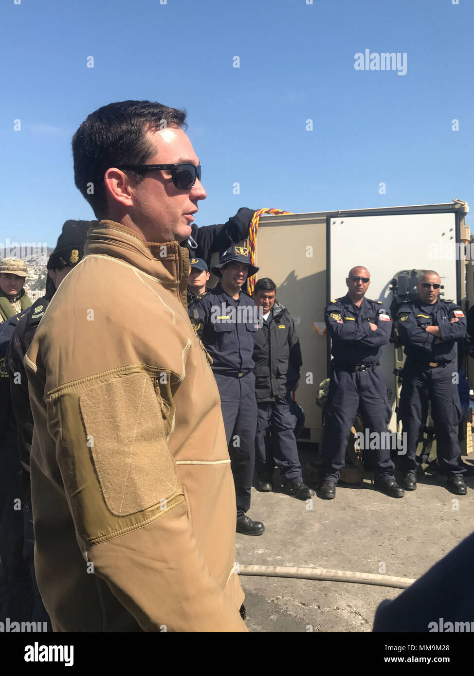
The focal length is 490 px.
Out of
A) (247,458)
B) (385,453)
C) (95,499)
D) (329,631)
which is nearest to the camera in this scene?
(95,499)

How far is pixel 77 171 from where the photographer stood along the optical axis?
1.27m

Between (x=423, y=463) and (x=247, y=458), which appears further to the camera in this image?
(x=423, y=463)

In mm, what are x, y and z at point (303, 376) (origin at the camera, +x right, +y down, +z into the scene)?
(849, 488, 6250)

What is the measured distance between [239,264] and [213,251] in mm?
1493

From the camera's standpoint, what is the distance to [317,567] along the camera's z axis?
12.2 ft

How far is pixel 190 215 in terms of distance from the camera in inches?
50.5

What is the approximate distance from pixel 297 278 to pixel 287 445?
2.19 meters

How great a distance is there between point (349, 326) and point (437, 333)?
0.98 m

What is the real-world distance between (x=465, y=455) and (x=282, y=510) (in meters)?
2.74

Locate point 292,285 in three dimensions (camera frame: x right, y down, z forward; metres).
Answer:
(0.72, -0.68, 6.33)

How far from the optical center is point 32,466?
1.18 meters

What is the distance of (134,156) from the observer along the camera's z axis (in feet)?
3.94

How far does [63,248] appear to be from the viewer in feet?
8.64

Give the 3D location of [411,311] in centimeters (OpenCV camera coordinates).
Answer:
(196, -30, 550)

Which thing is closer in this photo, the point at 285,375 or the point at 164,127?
the point at 164,127

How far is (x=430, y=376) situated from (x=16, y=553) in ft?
14.5

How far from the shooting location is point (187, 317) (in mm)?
1263

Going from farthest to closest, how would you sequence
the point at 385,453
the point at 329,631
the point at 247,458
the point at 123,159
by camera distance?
the point at 385,453, the point at 247,458, the point at 329,631, the point at 123,159

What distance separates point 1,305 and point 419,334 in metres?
4.62

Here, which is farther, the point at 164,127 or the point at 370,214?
the point at 370,214

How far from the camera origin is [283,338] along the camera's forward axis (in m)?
5.57

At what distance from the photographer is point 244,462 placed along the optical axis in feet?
14.7
